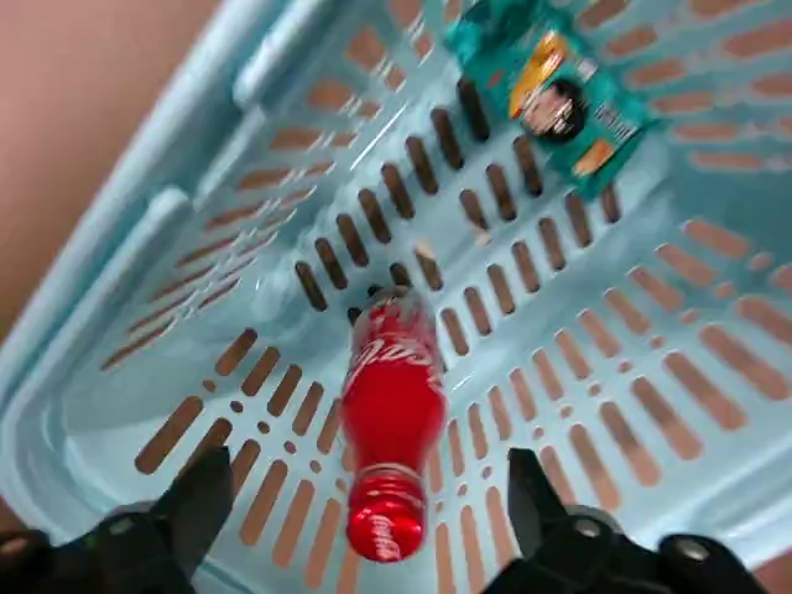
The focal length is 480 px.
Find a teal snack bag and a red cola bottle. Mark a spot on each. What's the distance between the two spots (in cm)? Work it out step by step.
Teal snack bag: pixel (551, 87), depth ≈ 24.7 cm
Red cola bottle: pixel (390, 452), depth ≈ 18.0 cm
Offset across the image ≈ 18.7 cm
Depth offset = 24.7 - 18.0 = 6.7 cm
Total distance = sqrt(offset across the image^2 + depth offset^2) = sqrt(18.7^2 + 6.7^2) = 19.9 cm
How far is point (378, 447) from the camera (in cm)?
18.2
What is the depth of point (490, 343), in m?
0.331
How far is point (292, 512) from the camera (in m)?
0.252
